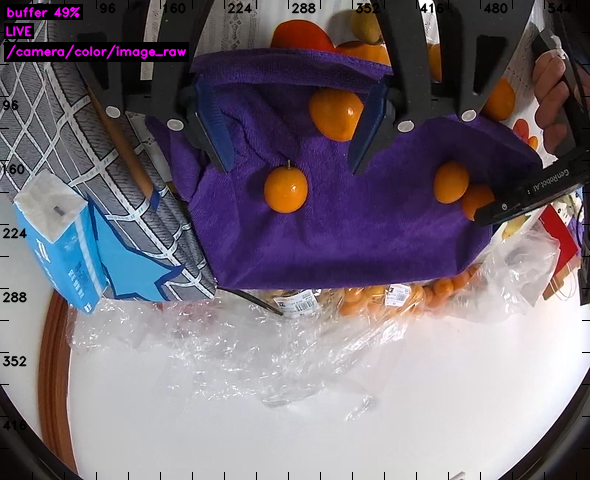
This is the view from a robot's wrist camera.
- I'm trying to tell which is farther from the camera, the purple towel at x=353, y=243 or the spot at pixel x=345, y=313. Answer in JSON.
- {"value": "spot at pixel x=345, y=313"}
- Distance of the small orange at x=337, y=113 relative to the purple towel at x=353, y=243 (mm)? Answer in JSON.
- {"value_mm": 159}
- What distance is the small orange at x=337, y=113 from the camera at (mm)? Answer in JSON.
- {"value_mm": 111}
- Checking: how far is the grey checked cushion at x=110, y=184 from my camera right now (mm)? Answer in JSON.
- {"value_mm": 110}
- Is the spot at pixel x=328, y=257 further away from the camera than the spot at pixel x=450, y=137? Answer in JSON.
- {"value": true}
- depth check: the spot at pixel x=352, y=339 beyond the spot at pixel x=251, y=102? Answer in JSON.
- {"value": true}
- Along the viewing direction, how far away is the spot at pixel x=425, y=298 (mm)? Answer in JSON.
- {"value_mm": 360}
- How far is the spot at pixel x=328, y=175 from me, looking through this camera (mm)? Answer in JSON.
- {"value_mm": 174}
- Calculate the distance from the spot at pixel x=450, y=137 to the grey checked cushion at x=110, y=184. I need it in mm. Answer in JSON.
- {"value_mm": 257}
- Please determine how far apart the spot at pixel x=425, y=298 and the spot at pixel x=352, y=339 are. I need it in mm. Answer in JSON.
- {"value_mm": 163}
